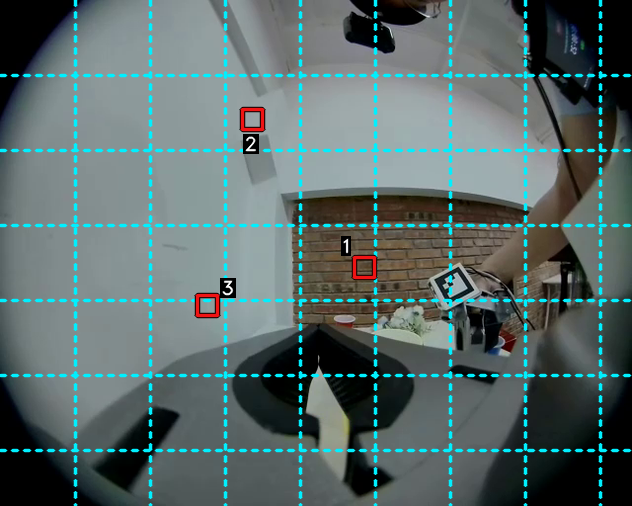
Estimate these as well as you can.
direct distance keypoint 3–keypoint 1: 29 inches
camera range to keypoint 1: 32 inches
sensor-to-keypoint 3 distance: 16 inches
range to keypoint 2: 24 inches
